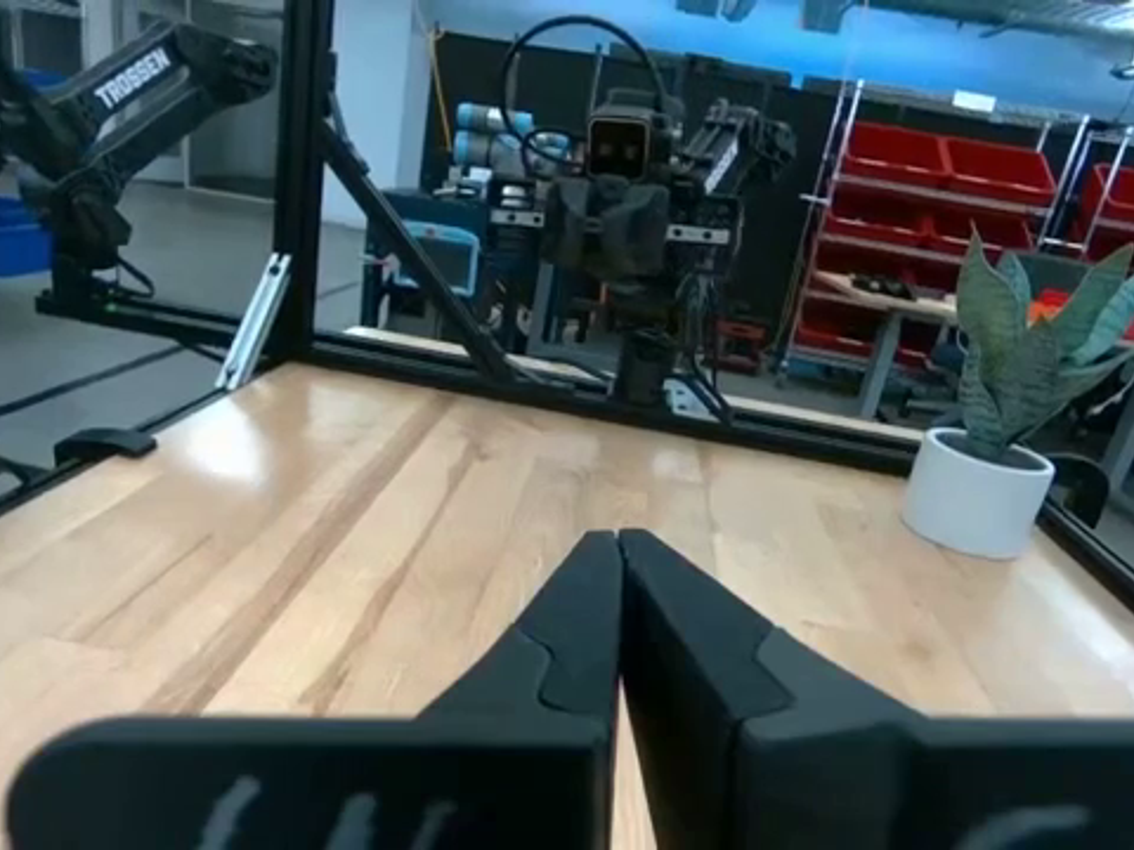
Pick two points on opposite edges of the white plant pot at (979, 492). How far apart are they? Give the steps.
Real span ≈ 7.2 cm
Edge pixels: (956, 551), (986, 462)
Apparent span = sqrt((986 - 956)^2 + (551 - 462)^2) = 94 px
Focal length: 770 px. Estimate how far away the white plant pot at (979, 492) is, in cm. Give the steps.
Distance = focal length * real span / apparent span = 770 * 7.2 / 94 = 59.0 cm
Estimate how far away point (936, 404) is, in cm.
369.3
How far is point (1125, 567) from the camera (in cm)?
55.0
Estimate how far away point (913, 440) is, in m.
0.778
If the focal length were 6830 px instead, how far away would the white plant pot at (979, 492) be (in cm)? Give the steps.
Distance = focal length * real span / apparent span = 6830 * 7.2 / 94 = 523.1 cm
